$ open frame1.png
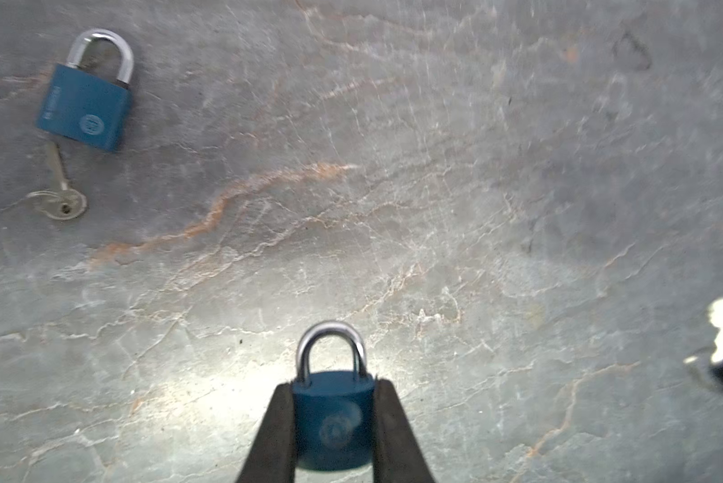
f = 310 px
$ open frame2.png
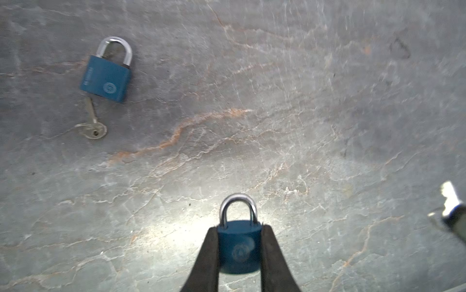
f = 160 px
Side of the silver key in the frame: left.
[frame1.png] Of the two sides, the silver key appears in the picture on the left.
